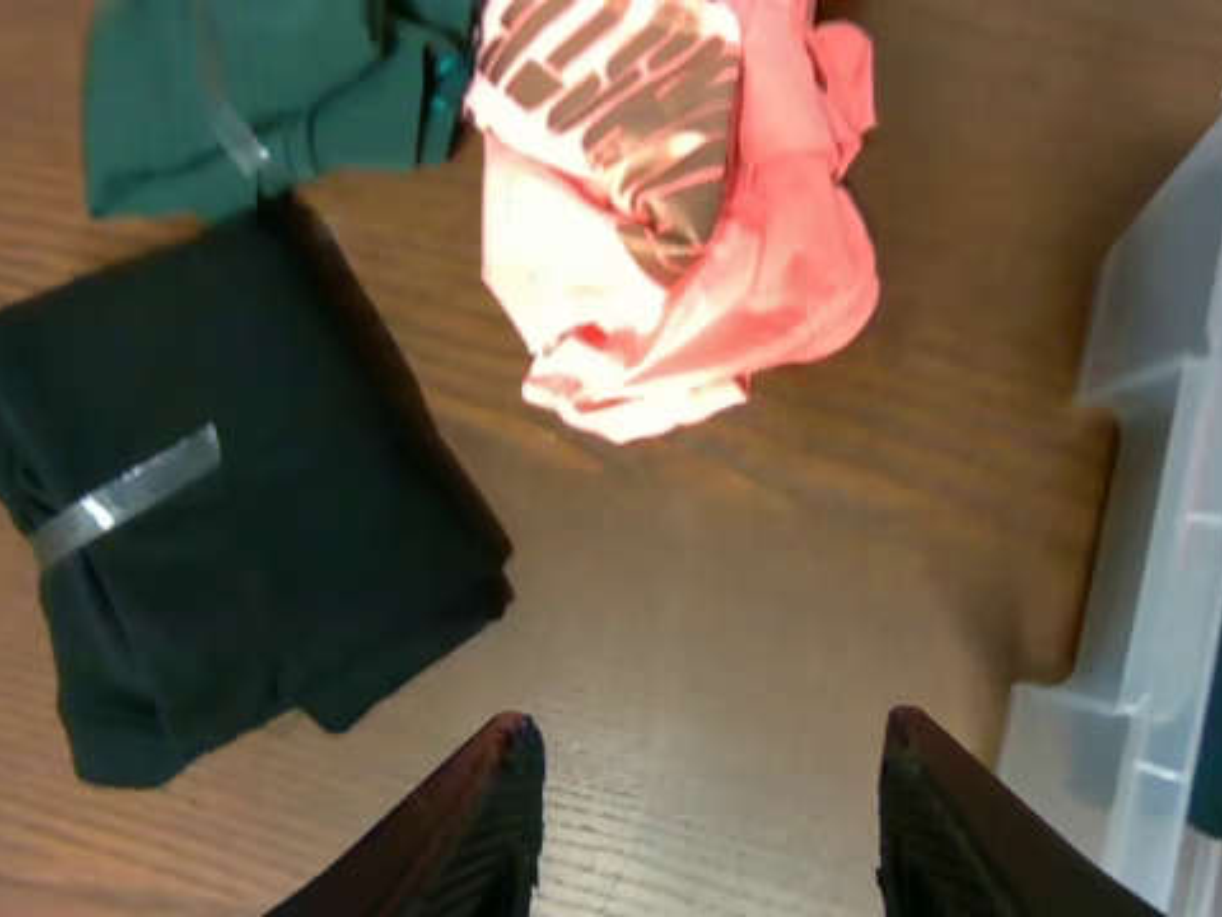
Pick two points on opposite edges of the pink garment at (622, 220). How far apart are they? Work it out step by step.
Physical size ≈ 12.8 cm
Edges: (484, 222), (858, 217)
Apparent size = √((858 − 484)² + (222 − 217)²) = 374 px
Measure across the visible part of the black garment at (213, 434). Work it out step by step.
Physical size ≈ 16.6 cm
Edges: (151, 254), (309, 712)
Apparent size = √((309 − 151)² + (712 − 254)²) = 484 px
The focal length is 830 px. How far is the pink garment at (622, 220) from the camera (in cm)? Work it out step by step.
Distance from the camera = focal length × physical size / apparent size = 830 × 12.8 / 374 = 28.4 cm
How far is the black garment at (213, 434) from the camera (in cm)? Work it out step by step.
Distance from the camera = focal length × physical size / apparent size = 830 × 16.6 / 484 = 28.5 cm
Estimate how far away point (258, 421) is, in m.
0.28
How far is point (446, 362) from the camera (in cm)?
31.5
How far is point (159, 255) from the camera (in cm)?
28.5
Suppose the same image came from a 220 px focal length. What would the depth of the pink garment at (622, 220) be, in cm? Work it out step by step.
Distance from the camera = focal length × physical size / apparent size = 220 × 12.8 / 374 = 7.5 cm
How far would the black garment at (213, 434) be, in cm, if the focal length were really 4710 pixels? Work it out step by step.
Distance from the camera = focal length × physical size / apparent size = 4710 × 16.6 / 484 = 161.5 cm
